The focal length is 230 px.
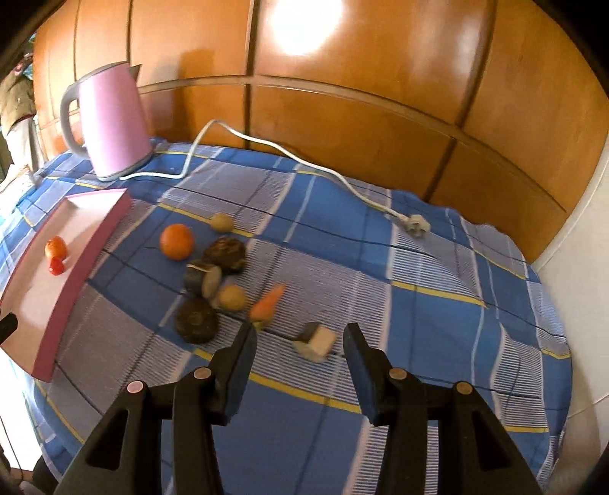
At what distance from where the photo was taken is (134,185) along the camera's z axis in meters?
0.33

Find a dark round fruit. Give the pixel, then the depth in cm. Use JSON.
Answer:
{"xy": [196, 321], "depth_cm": 18.8}

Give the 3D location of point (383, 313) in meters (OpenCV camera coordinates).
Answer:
(0.092, 0.052, 0.243)

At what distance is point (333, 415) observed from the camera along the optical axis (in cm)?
17.0

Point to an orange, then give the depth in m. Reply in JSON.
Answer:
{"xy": [176, 242], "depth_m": 0.230}

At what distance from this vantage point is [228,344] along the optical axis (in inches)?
7.93

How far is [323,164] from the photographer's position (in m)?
0.43

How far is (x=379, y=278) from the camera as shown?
10.78 inches

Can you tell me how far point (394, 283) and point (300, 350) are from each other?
14.8 cm

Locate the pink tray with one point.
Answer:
[82,267]

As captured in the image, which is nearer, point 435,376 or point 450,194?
point 435,376

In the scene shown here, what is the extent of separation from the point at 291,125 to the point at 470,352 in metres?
0.47

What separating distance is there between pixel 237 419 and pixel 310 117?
17.96 inches

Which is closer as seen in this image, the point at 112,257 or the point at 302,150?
the point at 112,257

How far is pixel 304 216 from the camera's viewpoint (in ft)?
1.06

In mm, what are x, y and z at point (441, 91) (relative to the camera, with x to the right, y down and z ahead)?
(236, -289, 253)

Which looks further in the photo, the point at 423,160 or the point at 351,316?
the point at 423,160

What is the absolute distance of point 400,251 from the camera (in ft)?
0.92

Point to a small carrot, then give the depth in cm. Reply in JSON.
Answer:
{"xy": [267, 304], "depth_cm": 21.7}

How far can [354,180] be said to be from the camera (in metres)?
0.41

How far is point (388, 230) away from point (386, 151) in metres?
0.19

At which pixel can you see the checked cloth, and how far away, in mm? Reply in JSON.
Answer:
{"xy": [438, 343], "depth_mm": 224}
